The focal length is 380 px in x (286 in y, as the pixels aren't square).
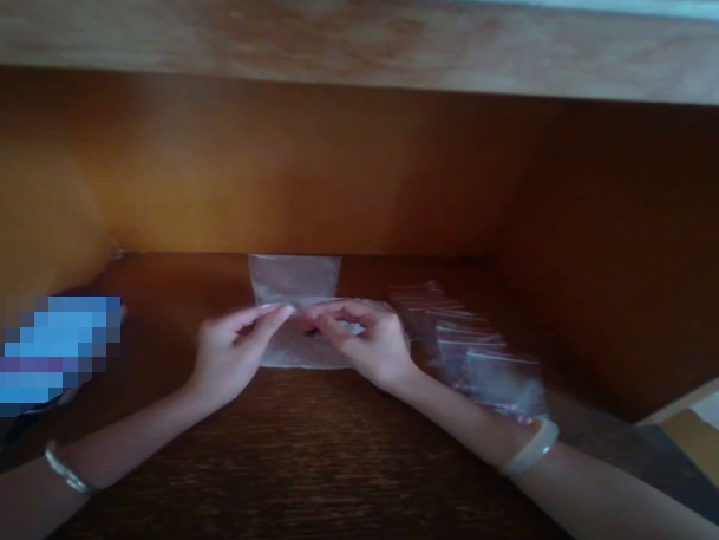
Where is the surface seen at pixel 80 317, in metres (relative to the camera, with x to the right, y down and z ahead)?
(-0.267, 0.061, 0.337)

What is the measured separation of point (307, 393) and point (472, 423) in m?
0.144

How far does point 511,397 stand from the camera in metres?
0.353

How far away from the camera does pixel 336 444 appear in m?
0.293

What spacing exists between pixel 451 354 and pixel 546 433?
0.428 ft

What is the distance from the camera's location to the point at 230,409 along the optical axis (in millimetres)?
311

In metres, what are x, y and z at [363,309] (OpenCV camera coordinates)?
(0.003, 0.048, 0.337)

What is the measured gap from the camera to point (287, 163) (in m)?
0.481

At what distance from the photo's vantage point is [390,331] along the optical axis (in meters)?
0.325

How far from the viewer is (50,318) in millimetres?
318

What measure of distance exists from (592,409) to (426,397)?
0.180 m

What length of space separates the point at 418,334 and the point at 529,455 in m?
0.187

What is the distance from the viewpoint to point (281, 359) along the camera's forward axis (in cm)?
37.3

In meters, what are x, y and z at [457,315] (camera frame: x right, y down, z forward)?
(0.112, 0.072, 0.442)

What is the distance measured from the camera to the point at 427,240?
1.894 ft

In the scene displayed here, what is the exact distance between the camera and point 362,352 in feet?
1.023

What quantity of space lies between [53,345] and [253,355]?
185 mm

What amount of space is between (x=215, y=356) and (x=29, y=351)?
0.543ft
